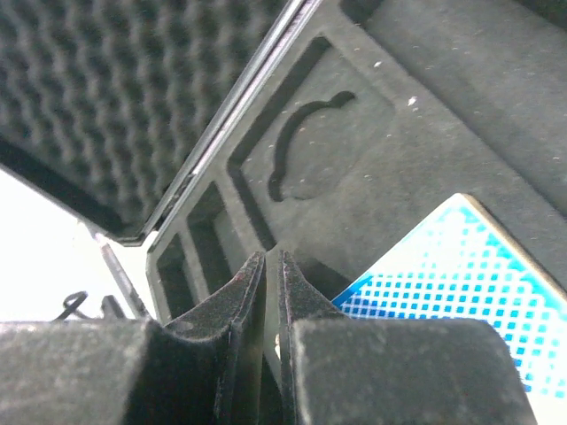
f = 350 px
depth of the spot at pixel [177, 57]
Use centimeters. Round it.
21 centimetres
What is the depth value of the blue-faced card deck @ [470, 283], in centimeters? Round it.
10 centimetres
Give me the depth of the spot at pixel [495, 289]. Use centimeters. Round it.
9 centimetres
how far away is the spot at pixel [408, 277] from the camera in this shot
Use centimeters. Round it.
11 centimetres
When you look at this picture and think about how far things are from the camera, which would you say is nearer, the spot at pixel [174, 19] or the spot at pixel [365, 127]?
the spot at pixel [365, 127]
